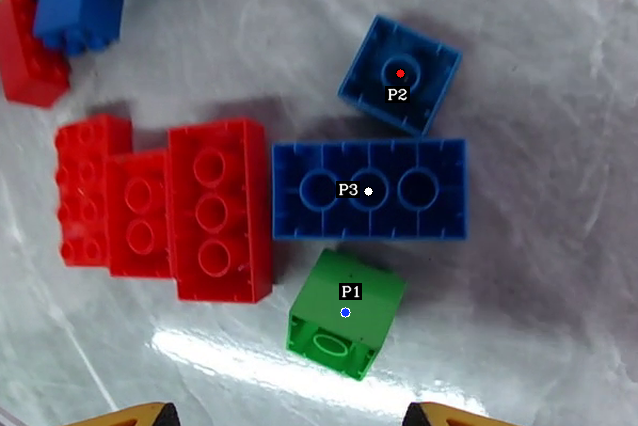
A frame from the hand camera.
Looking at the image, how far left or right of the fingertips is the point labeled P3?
right by 1.0 in
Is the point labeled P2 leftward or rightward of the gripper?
right
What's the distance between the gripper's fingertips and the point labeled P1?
~2.1 in
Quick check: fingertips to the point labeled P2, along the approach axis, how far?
~3.4 in
